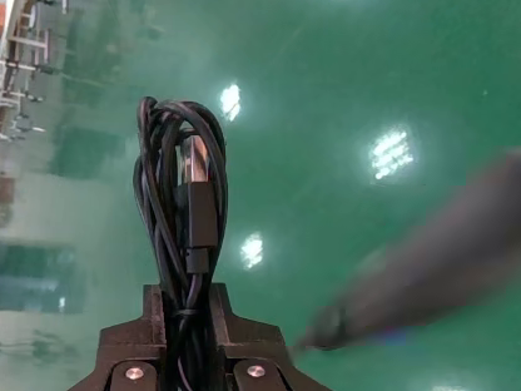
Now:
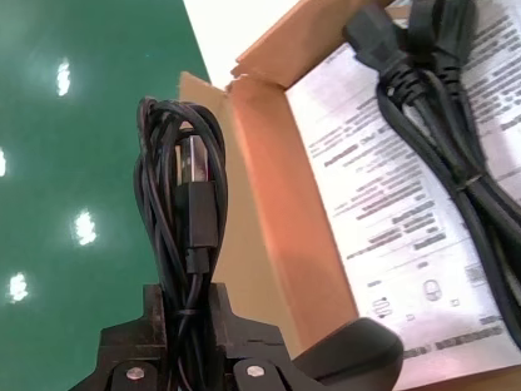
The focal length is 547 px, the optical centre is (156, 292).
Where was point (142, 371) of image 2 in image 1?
on the gripper
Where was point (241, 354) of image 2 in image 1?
on the gripper
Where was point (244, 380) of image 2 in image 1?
on the gripper
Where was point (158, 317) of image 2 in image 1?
on the gripper
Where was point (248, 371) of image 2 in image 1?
on the gripper
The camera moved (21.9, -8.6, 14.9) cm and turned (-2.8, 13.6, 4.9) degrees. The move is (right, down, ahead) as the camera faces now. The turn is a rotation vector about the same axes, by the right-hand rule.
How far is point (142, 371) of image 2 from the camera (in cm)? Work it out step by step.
Same point in image 1: it moves with the camera, so can't triangulate
Depth by eye ≈ 12.1 cm
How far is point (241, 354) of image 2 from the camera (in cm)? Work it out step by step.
Same point in image 1: it moves with the camera, so can't triangulate
Depth by eye ≈ 12.8 cm
